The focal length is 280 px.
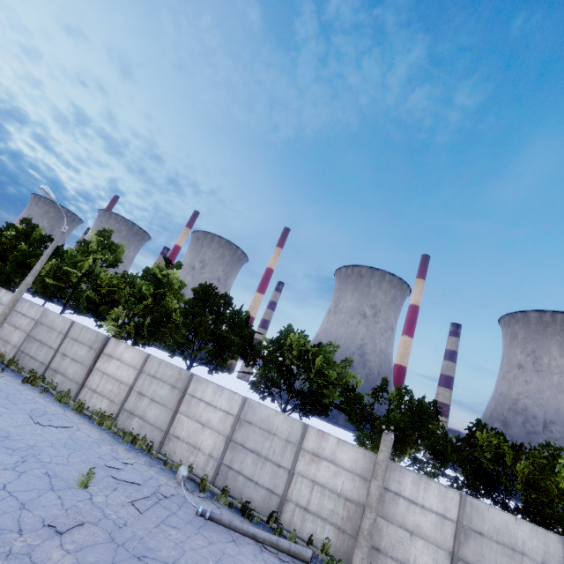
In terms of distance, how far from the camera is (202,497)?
1066 centimetres

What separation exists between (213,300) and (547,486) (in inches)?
776

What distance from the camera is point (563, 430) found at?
5931 cm

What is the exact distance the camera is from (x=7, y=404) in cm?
1200

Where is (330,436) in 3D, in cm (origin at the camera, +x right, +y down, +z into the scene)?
(201, 636, 1160)

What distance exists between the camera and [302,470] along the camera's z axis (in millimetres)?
11367

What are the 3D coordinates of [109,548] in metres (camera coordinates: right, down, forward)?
(-4.13, 6.39, 6.76)

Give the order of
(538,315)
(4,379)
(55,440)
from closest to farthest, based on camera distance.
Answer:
(55,440), (4,379), (538,315)

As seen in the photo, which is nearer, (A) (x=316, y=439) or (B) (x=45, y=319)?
(A) (x=316, y=439)

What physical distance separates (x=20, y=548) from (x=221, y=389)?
7.99 metres

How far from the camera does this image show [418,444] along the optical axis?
49.1 feet

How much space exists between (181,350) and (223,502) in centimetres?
978

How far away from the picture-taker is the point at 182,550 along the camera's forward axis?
301 inches

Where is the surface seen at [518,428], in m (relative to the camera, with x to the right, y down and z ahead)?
(53.36, 33.09, 63.59)

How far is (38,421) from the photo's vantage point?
11.5m

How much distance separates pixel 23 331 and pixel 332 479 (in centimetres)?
2039

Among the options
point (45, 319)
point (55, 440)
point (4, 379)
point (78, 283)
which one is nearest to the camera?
point (55, 440)

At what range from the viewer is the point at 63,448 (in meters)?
10.3

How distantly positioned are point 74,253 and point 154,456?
2063 cm

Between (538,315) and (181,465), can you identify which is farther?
(538,315)

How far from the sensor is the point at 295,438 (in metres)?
11.9

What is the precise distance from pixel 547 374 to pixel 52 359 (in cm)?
9217

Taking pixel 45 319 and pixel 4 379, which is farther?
pixel 45 319
